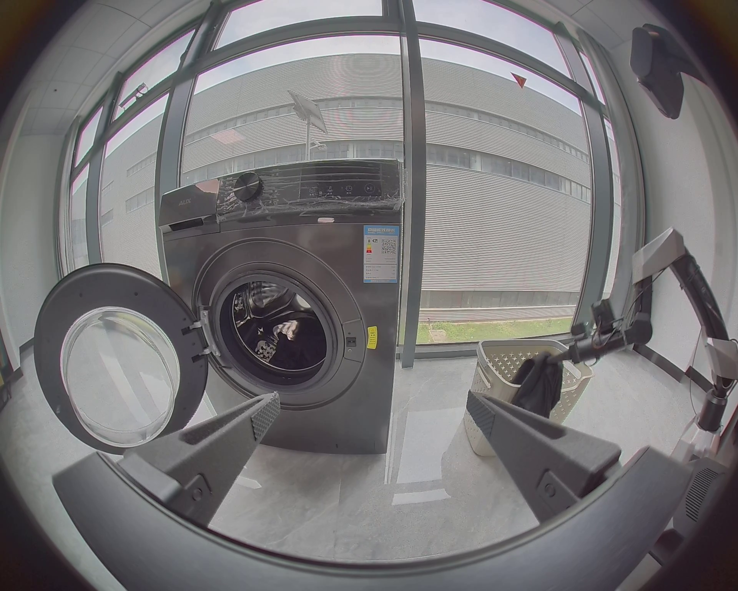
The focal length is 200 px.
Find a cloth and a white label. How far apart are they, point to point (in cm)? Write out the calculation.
Cloth: pixel (539, 378), depth ≈ 38.9 cm
White label: pixel (380, 239), depth ≈ 36.8 cm
Difference in the image plane ≈ 52.5 cm
Depth difference = 38.9 - 36.8 = 2.1 cm
Total distance = √(difference in the image plane² + depth difference²) = √(52.5² + 2.1²) = 52.5 cm
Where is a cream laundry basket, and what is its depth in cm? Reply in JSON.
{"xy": [498, 358], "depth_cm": 64.9}
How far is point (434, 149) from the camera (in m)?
0.837
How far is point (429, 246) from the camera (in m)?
1.008
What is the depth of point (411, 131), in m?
0.729
